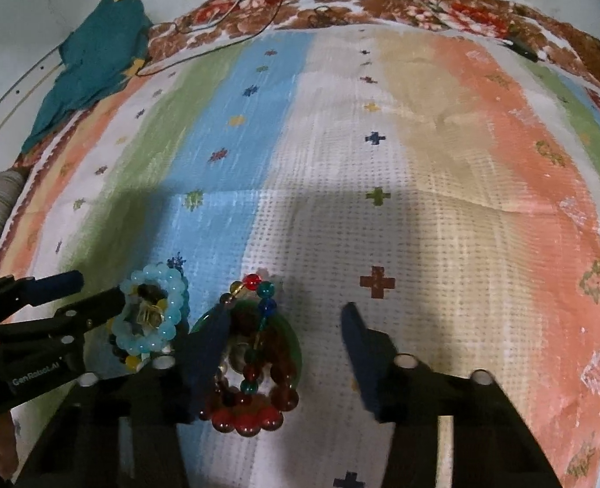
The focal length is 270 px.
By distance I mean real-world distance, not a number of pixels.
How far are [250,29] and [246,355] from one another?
604mm

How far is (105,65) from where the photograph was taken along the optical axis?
44.8 cm

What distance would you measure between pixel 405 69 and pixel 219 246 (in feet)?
0.976

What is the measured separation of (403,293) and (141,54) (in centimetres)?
81.4

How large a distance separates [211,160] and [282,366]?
18.8 cm

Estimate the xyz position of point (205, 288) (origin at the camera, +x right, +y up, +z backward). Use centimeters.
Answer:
(-6.2, -2.9, -16.7)

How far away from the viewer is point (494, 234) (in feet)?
0.472

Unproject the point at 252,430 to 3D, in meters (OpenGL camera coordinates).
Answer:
(-0.022, -0.091, -0.107)

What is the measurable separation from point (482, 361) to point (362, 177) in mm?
143

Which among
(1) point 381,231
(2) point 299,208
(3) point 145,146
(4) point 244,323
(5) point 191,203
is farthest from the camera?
(3) point 145,146

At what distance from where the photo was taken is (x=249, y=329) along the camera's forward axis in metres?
0.135

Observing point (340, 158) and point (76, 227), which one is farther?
point (76, 227)

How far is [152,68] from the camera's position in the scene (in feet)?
1.486

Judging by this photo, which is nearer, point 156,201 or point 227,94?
point 156,201

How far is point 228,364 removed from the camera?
0.455ft

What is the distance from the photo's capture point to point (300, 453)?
0.358 ft

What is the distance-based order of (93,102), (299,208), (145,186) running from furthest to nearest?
1. (93,102)
2. (145,186)
3. (299,208)

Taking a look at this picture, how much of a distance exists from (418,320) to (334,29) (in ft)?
1.605

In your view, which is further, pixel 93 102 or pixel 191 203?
pixel 93 102

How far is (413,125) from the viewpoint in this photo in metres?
0.206

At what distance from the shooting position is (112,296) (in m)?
0.134

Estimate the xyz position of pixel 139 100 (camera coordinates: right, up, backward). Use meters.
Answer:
(-0.274, 0.249, -0.356)

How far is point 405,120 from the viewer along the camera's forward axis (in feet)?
0.689
